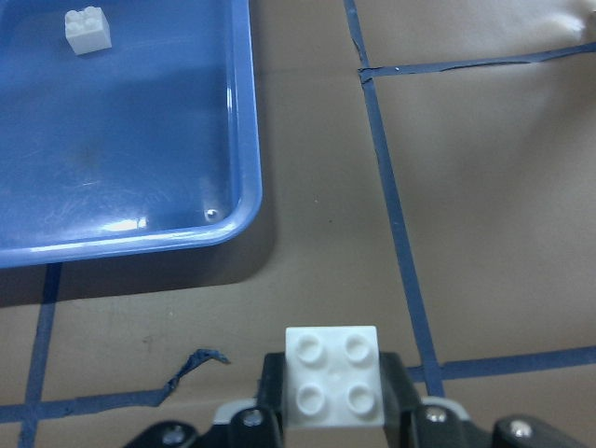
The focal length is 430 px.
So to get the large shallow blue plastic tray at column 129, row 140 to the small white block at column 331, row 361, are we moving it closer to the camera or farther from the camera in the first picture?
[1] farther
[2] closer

2

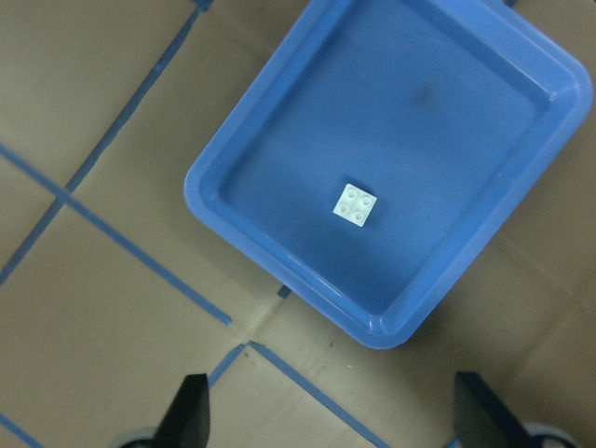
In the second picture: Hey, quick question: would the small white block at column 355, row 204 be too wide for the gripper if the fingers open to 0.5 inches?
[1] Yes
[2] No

1

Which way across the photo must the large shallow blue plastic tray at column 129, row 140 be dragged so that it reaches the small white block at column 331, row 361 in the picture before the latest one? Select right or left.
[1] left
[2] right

2

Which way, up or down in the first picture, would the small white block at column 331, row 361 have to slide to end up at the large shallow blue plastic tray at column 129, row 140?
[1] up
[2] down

1

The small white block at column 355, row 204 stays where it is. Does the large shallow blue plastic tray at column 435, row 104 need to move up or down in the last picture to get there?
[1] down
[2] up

1

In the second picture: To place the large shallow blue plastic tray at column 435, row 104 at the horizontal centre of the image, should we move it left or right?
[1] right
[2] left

2

